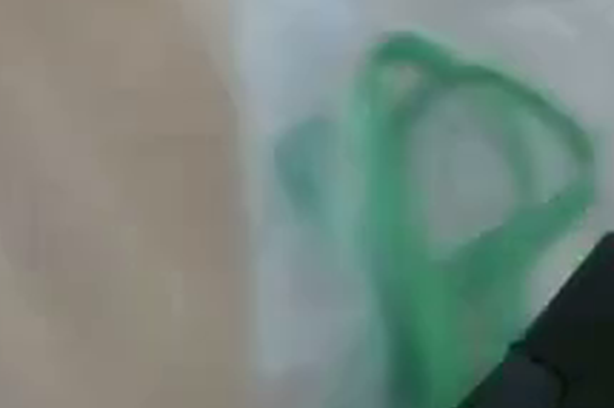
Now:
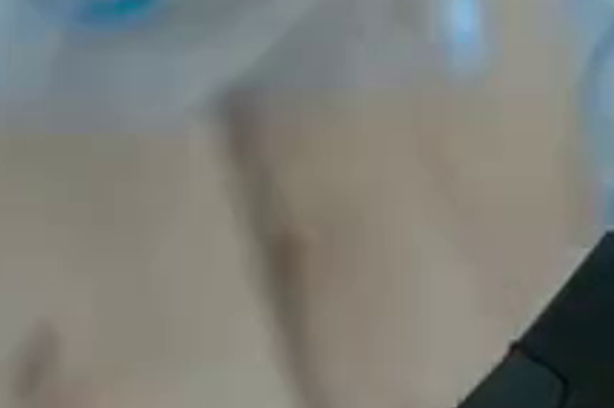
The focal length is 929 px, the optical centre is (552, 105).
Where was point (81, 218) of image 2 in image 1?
out of view
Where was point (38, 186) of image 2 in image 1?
out of view
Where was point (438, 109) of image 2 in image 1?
out of view
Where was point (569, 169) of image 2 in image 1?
out of view
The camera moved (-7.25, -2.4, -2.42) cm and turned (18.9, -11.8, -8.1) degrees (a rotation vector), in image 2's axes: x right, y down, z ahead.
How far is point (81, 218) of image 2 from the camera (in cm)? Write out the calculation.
Match in image 1: out of view, so can't triangulate
Estimated depth ≈ 22.8 cm
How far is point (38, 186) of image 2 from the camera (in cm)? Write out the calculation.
Match in image 1: out of view, so can't triangulate
Estimated depth ≈ 23.4 cm
